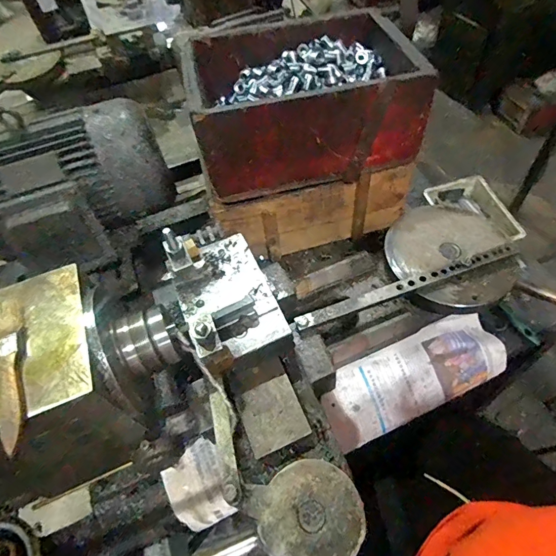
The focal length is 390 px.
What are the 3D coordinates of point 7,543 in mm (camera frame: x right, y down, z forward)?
(-354, 349, 526)

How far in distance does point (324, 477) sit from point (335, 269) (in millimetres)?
300

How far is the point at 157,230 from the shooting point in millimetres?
879

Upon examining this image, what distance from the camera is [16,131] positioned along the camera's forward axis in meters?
0.593

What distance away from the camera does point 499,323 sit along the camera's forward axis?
0.634 metres

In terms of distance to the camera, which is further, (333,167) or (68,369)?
(333,167)

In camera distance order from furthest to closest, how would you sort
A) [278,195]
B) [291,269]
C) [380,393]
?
[291,269]
[278,195]
[380,393]

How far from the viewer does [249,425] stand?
444 mm

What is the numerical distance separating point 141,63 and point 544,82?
6.733 ft

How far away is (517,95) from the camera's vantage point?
6.819ft

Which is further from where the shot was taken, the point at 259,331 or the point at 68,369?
the point at 259,331

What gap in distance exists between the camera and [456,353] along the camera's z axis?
1.944 feet

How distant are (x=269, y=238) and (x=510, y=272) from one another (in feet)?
1.296

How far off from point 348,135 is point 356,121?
0.025 m

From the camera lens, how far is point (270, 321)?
0.477 meters

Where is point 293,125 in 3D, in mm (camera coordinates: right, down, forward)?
(22, -216, 554)

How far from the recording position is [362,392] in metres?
0.578

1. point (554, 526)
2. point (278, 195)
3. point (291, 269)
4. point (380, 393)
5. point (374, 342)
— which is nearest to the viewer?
point (554, 526)

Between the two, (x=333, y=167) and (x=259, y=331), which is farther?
(x=333, y=167)

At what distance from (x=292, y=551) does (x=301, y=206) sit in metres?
0.495

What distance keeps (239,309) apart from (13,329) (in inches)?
8.73

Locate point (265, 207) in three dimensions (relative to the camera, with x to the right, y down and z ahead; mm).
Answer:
(-20, -119, 664)

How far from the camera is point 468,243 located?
0.584 meters
